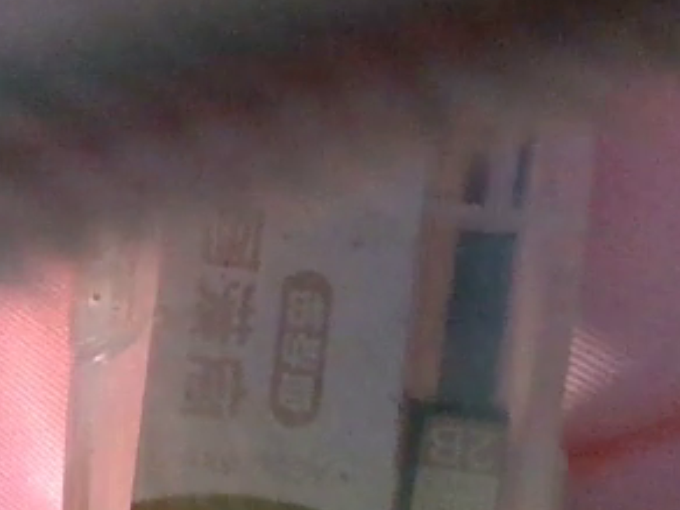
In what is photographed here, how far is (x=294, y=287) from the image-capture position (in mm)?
80

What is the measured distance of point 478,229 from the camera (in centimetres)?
8.3

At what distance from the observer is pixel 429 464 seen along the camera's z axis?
8.1 cm

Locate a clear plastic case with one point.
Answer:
[313, 473]

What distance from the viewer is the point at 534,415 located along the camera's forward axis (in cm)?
8.4

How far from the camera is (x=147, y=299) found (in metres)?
0.081

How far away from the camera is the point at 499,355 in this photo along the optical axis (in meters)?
0.083

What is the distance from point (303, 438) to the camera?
3.13 inches

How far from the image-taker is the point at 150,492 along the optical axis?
0.080 m
